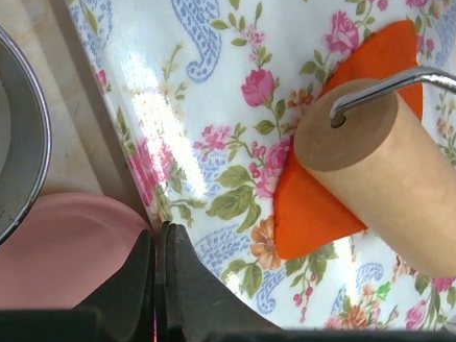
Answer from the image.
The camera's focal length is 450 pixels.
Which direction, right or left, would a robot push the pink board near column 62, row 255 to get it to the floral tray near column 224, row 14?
right

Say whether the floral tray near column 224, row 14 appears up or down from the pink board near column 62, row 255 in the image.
up

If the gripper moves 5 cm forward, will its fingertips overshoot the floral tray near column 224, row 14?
No.

